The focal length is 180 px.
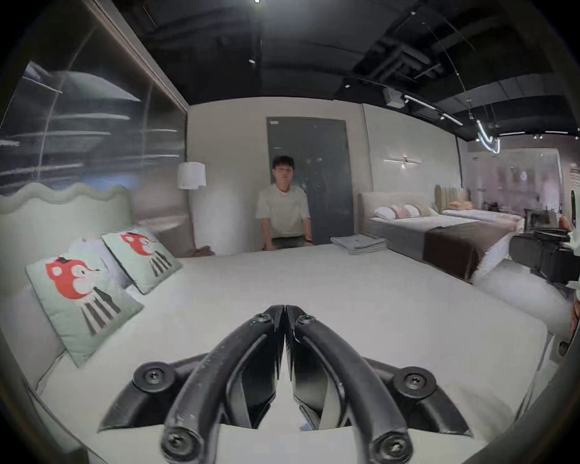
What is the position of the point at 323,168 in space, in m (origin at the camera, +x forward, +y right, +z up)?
(2.851, 0.563, 1.066)

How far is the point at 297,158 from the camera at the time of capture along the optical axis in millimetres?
2750

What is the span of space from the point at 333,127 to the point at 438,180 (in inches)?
118.61

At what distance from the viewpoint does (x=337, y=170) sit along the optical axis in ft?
9.511

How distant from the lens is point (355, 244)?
3.786ft

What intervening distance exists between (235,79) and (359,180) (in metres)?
2.922

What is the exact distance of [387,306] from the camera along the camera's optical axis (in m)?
0.512

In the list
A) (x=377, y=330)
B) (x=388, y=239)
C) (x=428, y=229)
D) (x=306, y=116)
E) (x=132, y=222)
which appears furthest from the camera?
(x=306, y=116)

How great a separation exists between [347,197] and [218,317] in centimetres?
292.0

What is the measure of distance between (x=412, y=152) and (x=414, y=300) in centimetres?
396.1

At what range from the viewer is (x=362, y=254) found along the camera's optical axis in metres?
1.070

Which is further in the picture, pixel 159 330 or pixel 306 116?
pixel 306 116

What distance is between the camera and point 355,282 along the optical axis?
2.346 ft

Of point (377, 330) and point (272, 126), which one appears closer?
point (377, 330)

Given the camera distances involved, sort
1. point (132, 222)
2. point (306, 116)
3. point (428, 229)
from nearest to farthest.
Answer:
1. point (132, 222)
2. point (428, 229)
3. point (306, 116)

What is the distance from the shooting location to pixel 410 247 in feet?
6.060

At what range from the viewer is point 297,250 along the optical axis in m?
1.267

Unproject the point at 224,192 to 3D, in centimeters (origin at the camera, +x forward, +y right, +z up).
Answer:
(260.1, -102.3, 61.6)

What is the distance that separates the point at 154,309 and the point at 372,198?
3.195 metres

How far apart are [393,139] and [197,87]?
155.18 inches

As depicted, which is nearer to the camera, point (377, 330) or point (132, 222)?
point (377, 330)

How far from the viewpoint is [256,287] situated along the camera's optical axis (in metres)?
0.752

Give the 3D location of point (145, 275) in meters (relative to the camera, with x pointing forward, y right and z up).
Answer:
(0.695, -0.738, -0.223)
